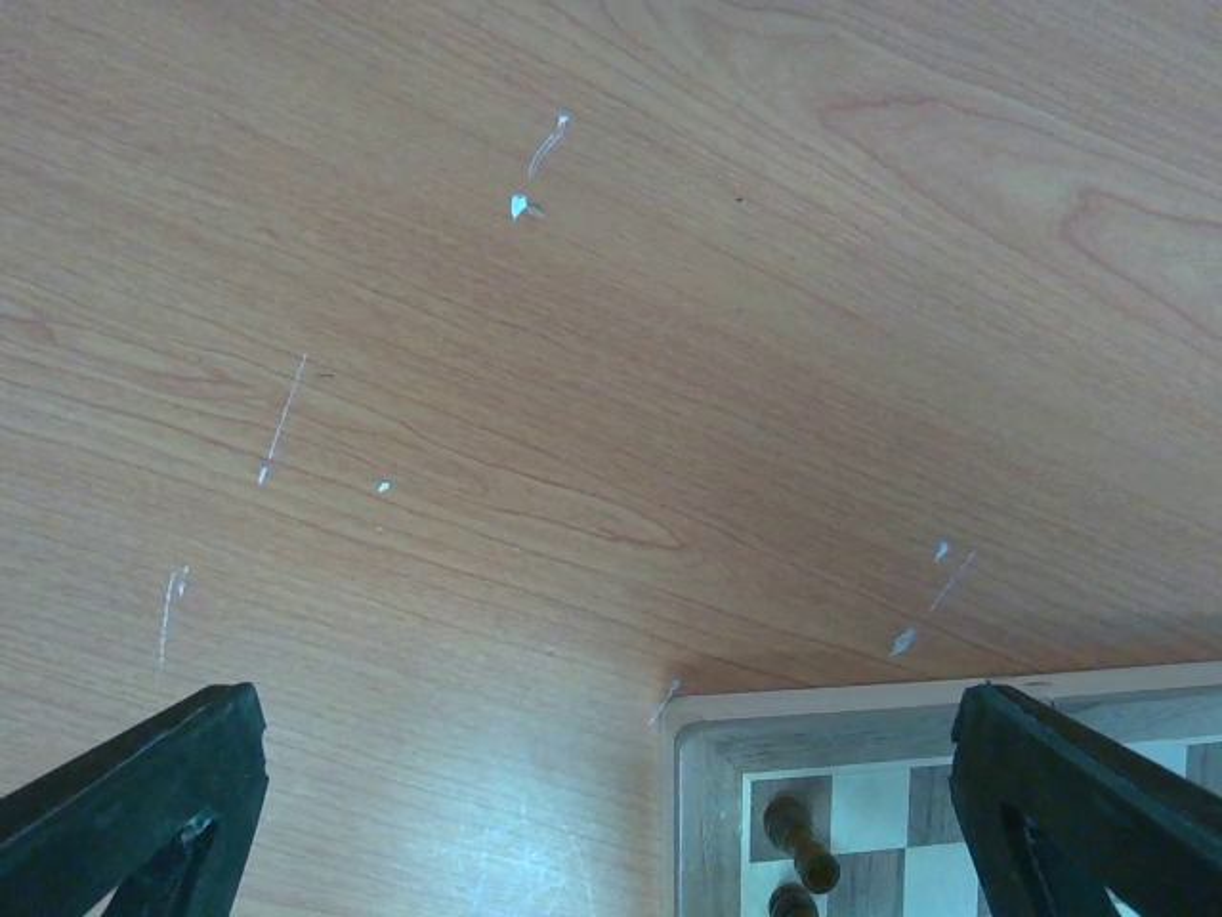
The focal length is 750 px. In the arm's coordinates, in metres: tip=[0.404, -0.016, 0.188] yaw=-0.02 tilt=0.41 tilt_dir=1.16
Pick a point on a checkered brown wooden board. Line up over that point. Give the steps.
Checkered brown wooden board: pixel (888, 822)
Spot straight below the gripper: (531, 533)
Gap right in the picture ≈ 0.126 m
Gap up in the picture ≈ -0.105 m
Picture right, in the arm's axes = (cos(yaw), sin(yaw)) = (cos(-0.02), sin(-0.02)) = (1.000, -0.020)
Picture up, in the arm's axes = (-sin(yaw), cos(yaw)) = (0.020, 1.000)
Move = gap right · picture right + gap up · picture up = 0.126 · (1.000, -0.020) + (-0.105) · (0.020, 1.000) = (0.124, -0.108) m
Goal = tip + move = (0.404, -0.016) + (0.124, -0.108) = (0.528, -0.124) m
Distance to move = √(0.124² + (-0.108)²) = 0.164 m
Already lined up (within 0.02 m)? 0.164 ≥ 0.02, so no
